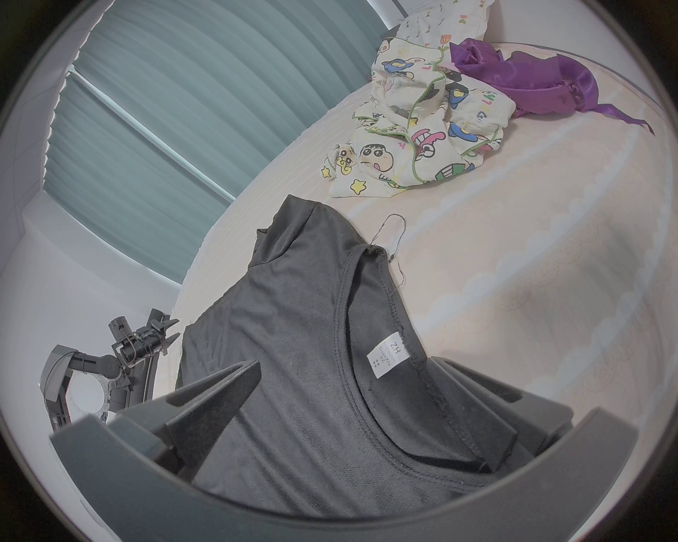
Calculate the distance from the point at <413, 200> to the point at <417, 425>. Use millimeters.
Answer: 190 mm
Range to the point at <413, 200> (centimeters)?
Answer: 17.4 cm
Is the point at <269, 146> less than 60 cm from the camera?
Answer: No
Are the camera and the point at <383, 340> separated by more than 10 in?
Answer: No
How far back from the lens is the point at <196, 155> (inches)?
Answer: 41.2 in
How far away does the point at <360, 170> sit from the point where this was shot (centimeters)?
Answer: 21.3 cm
